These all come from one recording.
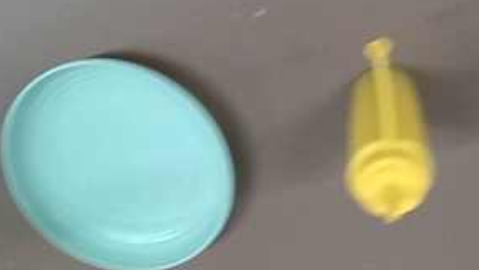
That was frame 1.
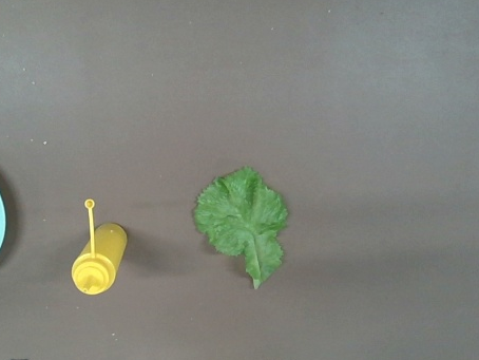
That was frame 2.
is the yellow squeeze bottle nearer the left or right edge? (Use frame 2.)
left
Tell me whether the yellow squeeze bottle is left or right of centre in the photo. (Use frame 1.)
right
